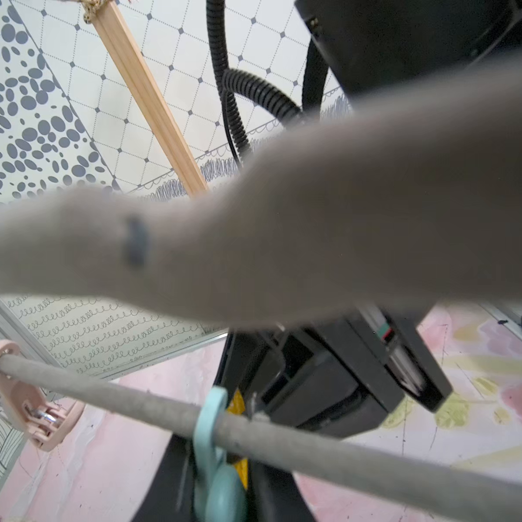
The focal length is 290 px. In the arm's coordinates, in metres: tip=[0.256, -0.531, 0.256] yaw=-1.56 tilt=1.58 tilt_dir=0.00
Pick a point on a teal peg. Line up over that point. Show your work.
Teal peg: at (206, 442)
Spot straight below the gripper: below the picture
Gap right in the picture ≈ 0.008 m
Gap up in the picture ≈ -0.022 m, after correcting for the viewing angle (in raw pixels, the point is above the landing spot)
Picture right, in the arm's axes = (cos(yaw), sin(yaw)) = (cos(-1.56), sin(-1.56)) = (0.011, -1.000)
Picture up, in the arm's axes = (-sin(yaw), cos(yaw)) = (1.000, 0.011)
Move = gap right × picture right + gap up × picture up = 0.008 × (0.011, -1.000) + (-0.022) × (1.000, 0.011) = (-0.022, -0.008) m
New position = tip + move = (0.256, -0.531) + (-0.022, -0.008) = (0.234, -0.539) m
Distance to move = √((-0.022)² + (-0.008)²) = 0.023 m
Lined up already (within 0.02 m)? 0.023 ≥ 0.02, so no
